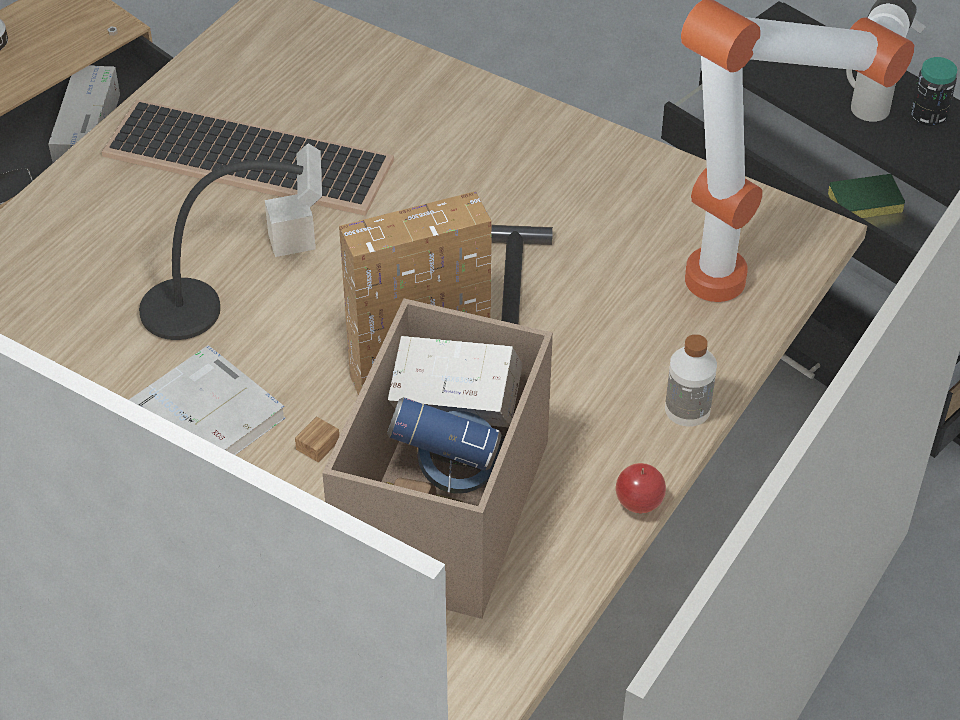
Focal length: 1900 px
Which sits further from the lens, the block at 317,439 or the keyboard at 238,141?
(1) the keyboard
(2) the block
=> (1)
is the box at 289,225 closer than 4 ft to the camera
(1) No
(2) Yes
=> (1)
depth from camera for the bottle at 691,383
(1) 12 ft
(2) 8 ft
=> (2)
